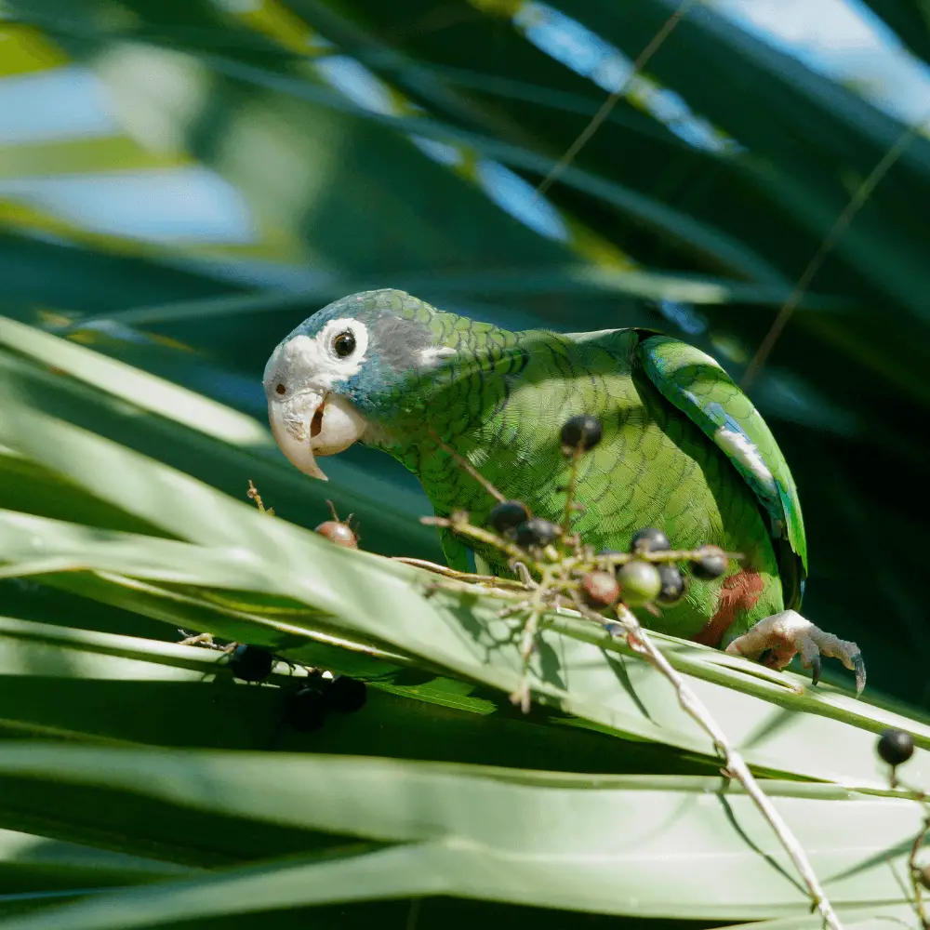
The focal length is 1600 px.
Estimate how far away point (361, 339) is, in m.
0.443
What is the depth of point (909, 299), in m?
0.458
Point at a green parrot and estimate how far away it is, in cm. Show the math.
Location: (514, 443)
Endpoints: (296, 331), (858, 652)
Span in the image = sqrt((858 - 296)**2 + (652 - 331)**2) = 647 px
True span ~ 18.0 cm
Distance = focal length * true span / span in the image = 1600 * 18.0 / 647 = 44.5 cm
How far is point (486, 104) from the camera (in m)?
0.513
